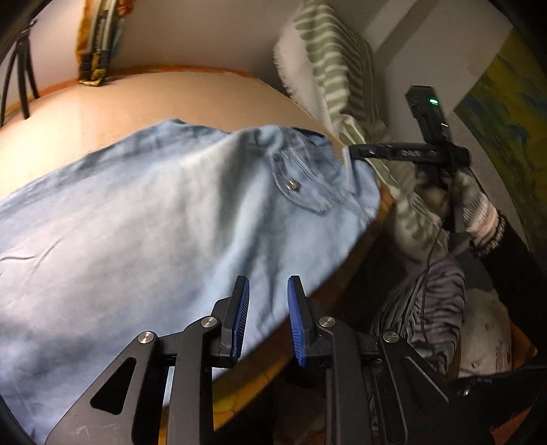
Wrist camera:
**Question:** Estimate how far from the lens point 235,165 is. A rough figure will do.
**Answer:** Roughly 22 cm.

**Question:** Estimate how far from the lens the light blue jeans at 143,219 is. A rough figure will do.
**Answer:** Roughly 15 cm.

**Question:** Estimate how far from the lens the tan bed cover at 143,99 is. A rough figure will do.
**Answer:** Roughly 25 cm.

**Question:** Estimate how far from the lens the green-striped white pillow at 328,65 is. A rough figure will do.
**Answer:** Roughly 44 cm.

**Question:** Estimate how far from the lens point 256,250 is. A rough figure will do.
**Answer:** Roughly 17 cm.

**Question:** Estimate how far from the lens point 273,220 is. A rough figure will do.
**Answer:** Roughly 20 cm.

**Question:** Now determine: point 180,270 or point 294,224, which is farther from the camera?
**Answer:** Point 294,224 is farther.

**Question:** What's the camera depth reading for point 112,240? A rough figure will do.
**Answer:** Somewhere near 13 cm.

